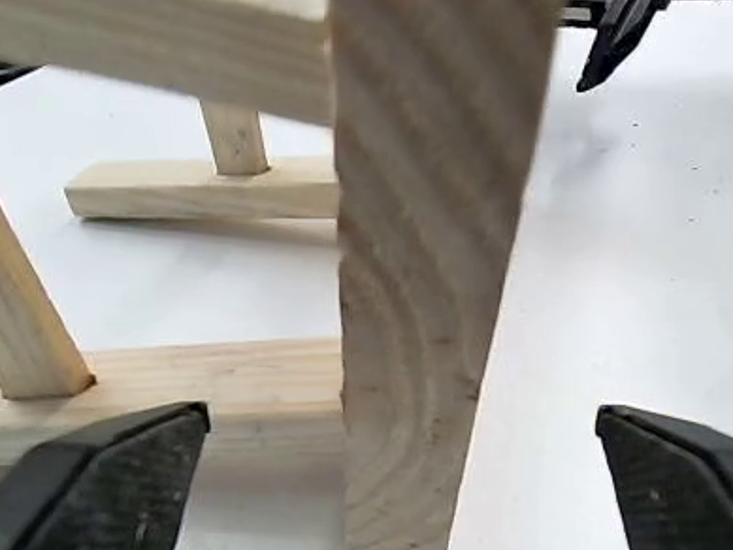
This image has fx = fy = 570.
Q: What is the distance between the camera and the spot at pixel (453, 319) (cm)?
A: Close to 8.9 centimetres.
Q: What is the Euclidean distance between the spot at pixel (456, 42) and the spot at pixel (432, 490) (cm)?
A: Just about 8.2 centimetres.
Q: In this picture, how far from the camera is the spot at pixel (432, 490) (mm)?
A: It's 111 millimetres away.
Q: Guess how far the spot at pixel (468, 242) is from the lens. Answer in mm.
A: Roughly 81 millimetres from the viewpoint.
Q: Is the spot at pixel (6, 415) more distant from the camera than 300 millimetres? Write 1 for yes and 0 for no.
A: 0
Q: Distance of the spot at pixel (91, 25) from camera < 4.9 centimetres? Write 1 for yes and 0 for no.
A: 0
